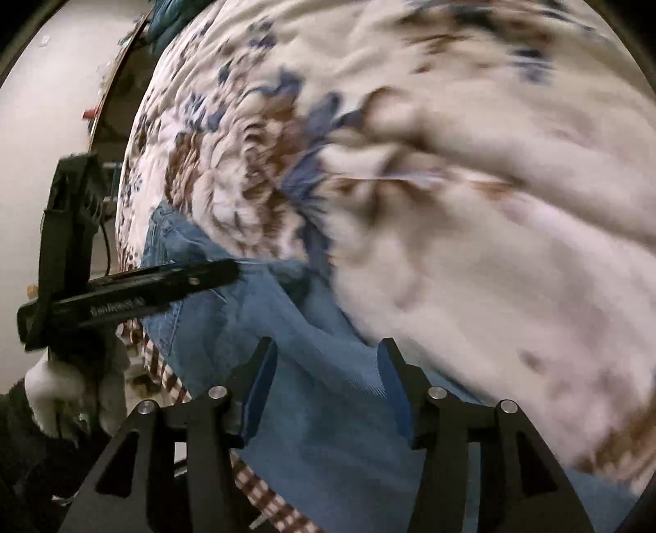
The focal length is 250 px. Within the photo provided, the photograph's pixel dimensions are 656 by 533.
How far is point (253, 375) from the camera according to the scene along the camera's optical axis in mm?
83

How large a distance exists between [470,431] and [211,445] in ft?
0.24

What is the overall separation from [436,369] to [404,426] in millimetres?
63

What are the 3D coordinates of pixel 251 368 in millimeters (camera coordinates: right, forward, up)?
(-27, 87, -33)

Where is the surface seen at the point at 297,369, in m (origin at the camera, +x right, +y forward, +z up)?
(-0.018, 0.155, -0.059)

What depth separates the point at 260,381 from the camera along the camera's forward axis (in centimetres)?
8.5

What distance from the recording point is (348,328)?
16.1 centimetres

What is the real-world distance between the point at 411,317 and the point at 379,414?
6.1 cm

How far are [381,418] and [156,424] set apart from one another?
0.12m

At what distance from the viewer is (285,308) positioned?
0.525 feet

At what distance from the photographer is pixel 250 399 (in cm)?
7.1

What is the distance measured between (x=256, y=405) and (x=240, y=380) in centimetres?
1.0

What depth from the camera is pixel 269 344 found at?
0.348ft

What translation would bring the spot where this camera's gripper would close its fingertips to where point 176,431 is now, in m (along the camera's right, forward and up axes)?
(-0.047, -0.073, -0.010)

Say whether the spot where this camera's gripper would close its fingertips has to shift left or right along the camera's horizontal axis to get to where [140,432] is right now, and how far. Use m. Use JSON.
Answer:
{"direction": "left", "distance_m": 0.054}

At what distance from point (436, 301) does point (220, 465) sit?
121 mm

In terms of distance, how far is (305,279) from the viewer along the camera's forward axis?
17.8 centimetres

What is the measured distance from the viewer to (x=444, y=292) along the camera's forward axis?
0.12m

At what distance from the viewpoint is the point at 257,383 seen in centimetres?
8.1

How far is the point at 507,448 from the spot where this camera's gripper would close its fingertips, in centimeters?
10.0

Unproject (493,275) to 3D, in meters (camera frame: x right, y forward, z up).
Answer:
(0.082, 0.102, 0.001)
